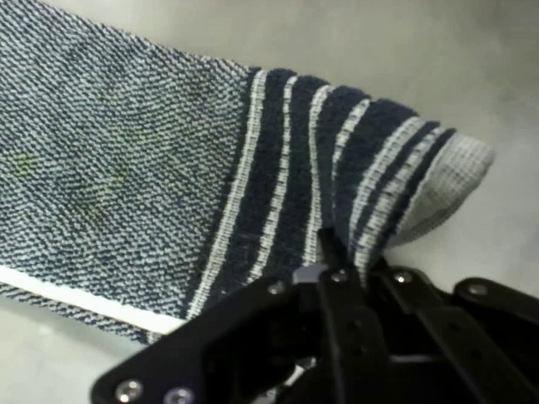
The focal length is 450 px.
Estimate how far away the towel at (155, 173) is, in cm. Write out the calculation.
True span ≈ 14.2 cm
Edge pixels: (111, 330), (190, 54)
Apparent span = √((190 - 111)² + (330 - 54)²) = 287 px
Depth = focal length · true span / apparent span = 450 · 14.2 / 287 = 22.3 cm
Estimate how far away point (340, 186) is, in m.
0.159
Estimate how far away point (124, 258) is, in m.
0.215
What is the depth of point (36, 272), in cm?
21.4
